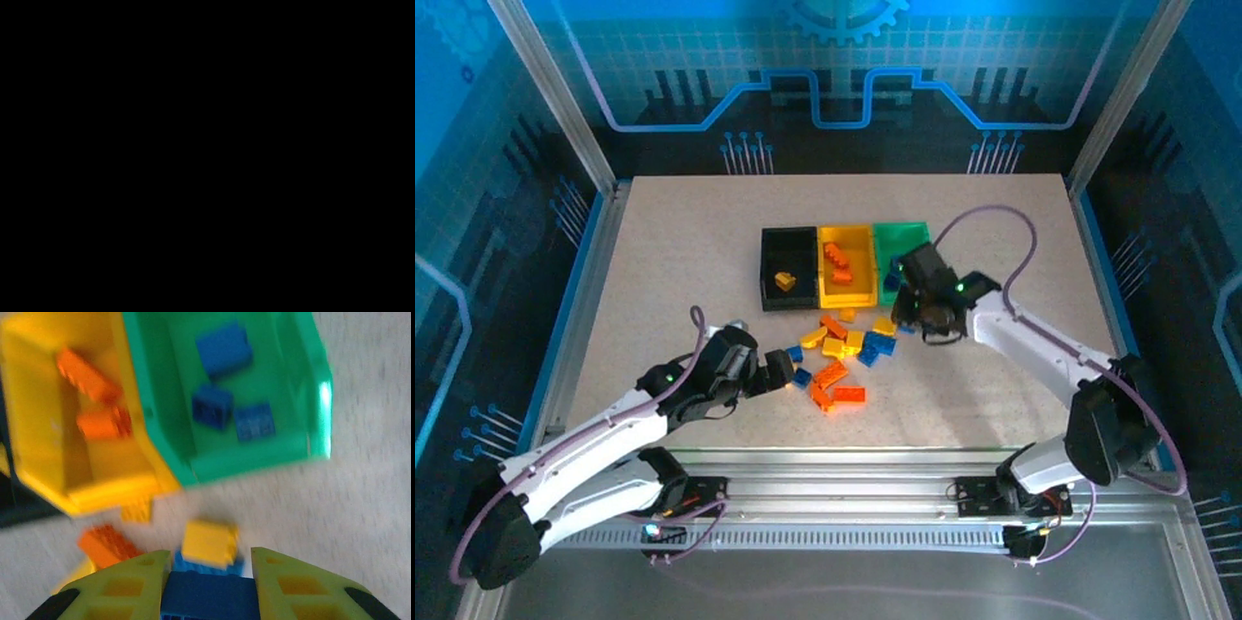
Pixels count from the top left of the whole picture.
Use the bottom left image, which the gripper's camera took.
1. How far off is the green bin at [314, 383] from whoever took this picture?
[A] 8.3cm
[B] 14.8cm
B
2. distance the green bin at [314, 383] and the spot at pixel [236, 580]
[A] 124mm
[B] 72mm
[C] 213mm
A
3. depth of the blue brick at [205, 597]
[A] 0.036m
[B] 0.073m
B
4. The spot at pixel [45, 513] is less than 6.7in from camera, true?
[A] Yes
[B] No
B
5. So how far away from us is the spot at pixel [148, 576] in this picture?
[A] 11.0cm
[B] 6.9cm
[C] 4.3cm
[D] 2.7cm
B
